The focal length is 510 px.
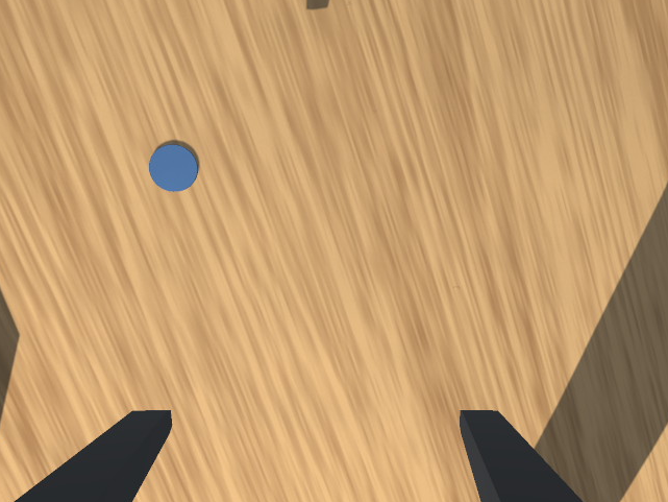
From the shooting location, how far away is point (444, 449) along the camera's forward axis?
0.788 feet

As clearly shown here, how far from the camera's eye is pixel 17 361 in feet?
0.70

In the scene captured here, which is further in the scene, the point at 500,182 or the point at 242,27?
the point at 500,182

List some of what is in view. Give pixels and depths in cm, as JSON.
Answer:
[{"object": "coin", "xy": [173, 168], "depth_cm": 20.8}]

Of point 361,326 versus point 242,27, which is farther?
point 361,326

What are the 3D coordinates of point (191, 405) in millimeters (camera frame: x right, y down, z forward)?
(-62, 67, 223)

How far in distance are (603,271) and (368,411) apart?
12.9cm

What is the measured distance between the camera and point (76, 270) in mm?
211

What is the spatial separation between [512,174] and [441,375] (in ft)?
0.32

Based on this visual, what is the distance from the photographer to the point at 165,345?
0.718 ft

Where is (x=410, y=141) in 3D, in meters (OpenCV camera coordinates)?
(0.033, -0.047, 0.220)

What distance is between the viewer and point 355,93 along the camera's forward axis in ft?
0.71

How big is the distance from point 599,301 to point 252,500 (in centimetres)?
18.6

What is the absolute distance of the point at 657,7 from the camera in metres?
0.23

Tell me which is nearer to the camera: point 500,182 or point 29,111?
point 29,111

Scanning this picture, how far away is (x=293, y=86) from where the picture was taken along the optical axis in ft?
0.69

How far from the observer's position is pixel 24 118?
0.20 meters

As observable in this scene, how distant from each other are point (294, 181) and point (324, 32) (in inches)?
2.43
